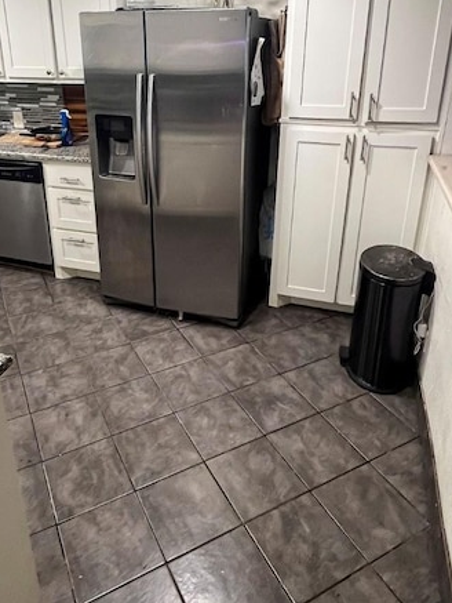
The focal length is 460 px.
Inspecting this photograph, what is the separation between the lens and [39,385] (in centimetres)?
229

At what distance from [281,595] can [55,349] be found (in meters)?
1.55

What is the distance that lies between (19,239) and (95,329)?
3.12 ft

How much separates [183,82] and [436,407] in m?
1.77

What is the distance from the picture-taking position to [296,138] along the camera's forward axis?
2.43 meters

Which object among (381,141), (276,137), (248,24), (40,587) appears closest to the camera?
(40,587)

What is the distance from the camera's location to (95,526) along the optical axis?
1.75 metres

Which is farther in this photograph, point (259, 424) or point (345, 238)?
point (345, 238)

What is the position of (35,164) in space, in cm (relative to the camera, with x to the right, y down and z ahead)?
(-124, -90, 274)

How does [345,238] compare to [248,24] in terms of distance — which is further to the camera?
[345,238]

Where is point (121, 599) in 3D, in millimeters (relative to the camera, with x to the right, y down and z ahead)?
(-331, 867, 1569)

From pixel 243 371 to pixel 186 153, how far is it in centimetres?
115

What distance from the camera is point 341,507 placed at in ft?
6.17

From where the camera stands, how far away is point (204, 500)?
186 cm

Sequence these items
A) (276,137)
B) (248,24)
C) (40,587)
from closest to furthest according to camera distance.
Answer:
(40,587)
(248,24)
(276,137)

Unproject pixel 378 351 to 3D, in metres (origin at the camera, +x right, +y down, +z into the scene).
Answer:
(0.69, 0.19, 2.30)

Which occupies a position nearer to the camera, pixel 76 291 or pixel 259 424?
pixel 259 424

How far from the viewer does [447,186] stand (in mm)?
1998

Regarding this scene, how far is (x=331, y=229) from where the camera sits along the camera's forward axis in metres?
2.63

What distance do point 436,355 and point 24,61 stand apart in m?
2.93

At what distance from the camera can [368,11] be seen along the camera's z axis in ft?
6.80

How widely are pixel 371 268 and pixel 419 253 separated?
1.68 feet

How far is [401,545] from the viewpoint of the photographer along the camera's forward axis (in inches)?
70.0
